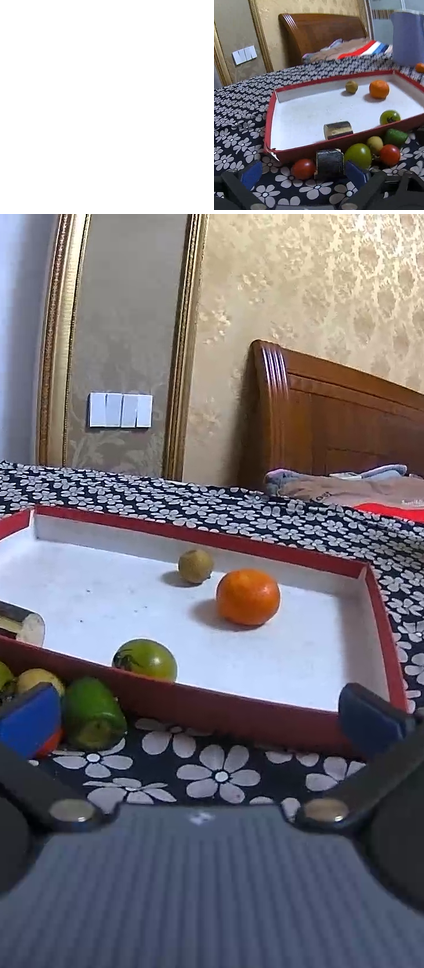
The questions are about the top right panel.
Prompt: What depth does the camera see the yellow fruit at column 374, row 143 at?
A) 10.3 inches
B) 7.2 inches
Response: B

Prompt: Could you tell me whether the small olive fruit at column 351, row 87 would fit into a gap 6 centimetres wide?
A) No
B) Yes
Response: B

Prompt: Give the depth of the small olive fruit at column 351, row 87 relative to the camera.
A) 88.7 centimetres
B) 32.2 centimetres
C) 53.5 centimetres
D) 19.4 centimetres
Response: B

